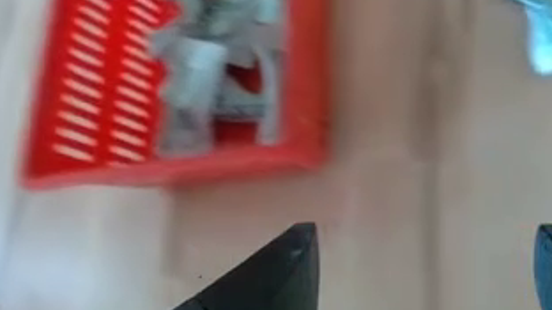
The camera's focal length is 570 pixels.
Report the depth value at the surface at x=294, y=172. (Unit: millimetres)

I'd say 238 millimetres.

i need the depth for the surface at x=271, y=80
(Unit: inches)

Estimated at 8.7 inches.

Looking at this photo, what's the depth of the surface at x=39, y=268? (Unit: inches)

11.3 inches, roughly.

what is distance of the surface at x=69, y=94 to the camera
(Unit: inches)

I'd say 9.8 inches.

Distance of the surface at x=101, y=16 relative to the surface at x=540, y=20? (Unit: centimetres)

Approximately 18.5 centimetres.

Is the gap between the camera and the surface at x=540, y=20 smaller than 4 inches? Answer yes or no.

no

